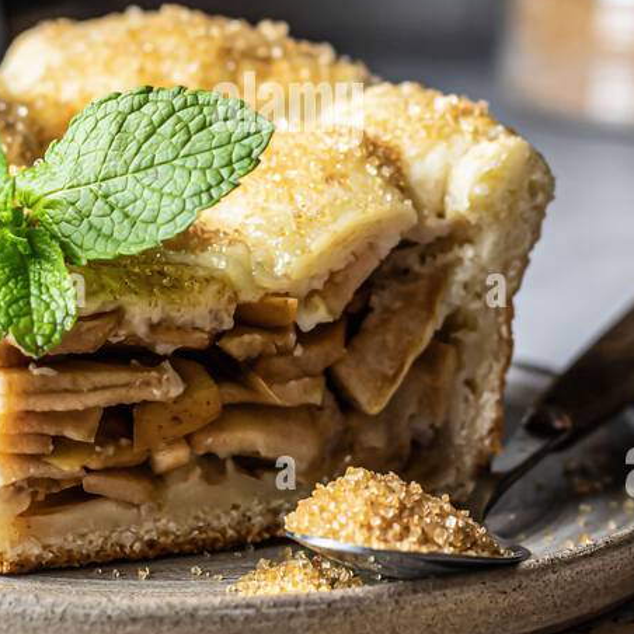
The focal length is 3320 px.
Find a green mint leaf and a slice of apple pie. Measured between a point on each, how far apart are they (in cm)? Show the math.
Green mint leaf: pixel (140, 169), depth: about 45.3 cm
Slice of apple pie: pixel (133, 330), depth: about 45.5 cm
Difference across the image: about 2.2 cm
Depth difference = 45.5 - 45.3 = 0.2 cm
Straight-line distance = sqrt(difference across the image^2 + depth difference^2) = sqrt(2.2^2 + 0.2^2) = 2.2 cm
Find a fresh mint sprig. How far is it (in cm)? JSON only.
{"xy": [48, 225], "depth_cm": 45.0}
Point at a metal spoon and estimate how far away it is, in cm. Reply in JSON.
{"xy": [603, 383], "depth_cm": 51.1}
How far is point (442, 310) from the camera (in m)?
0.495
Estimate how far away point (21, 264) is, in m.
0.444
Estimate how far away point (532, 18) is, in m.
0.811
